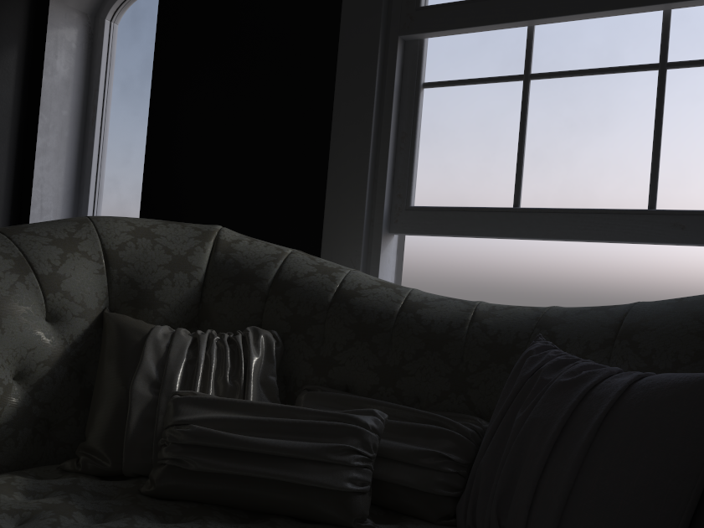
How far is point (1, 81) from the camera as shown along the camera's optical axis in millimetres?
3843

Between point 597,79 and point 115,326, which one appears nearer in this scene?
point 115,326

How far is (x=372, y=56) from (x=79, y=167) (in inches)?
85.9

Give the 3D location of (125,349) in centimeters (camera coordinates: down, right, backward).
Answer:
(23, -60, -197)

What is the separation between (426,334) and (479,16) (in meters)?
1.22

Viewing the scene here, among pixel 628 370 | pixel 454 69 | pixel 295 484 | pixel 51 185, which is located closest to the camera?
pixel 295 484

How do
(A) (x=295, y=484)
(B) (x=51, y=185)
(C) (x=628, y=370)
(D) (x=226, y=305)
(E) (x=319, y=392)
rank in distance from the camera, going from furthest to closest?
(B) (x=51, y=185), (D) (x=226, y=305), (E) (x=319, y=392), (C) (x=628, y=370), (A) (x=295, y=484)

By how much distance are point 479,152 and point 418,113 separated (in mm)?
280

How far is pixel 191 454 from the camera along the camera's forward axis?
163 centimetres

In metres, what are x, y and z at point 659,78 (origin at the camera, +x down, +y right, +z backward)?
(-0.57, 0.95, -2.34)

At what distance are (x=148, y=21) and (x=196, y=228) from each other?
218 centimetres

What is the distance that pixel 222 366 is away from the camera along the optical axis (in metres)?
1.97

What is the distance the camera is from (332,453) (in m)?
1.60

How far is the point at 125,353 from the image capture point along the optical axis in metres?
1.96

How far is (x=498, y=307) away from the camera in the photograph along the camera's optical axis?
2.04 metres

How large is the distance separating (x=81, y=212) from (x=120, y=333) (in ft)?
7.81

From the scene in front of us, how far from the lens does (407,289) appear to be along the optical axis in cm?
219

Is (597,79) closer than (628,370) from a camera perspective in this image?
No

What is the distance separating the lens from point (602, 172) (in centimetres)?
241

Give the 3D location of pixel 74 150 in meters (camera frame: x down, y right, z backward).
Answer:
(-0.64, -1.57, -4.15)

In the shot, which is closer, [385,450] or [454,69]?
[385,450]

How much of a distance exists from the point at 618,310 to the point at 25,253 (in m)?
1.57

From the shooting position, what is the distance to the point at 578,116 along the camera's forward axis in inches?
97.0
